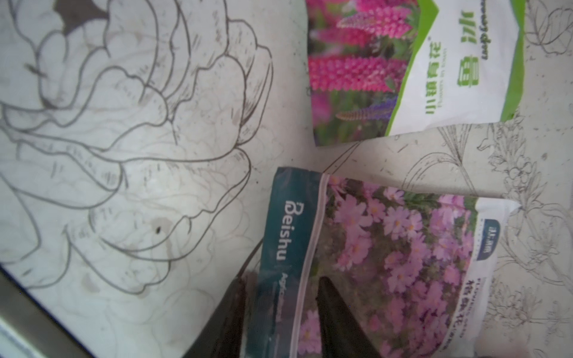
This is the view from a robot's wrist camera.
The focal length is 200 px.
> Give the horizontal offset in the image from the fingertips to the similar purple-flower bag at (387,263). Roughly is fine. Write numbers in words.
Right six centimetres
> Teleop check — nudging the hand 3 centimetres forward, would it still be short of the similar purple-flower bag at (387,263)?
No
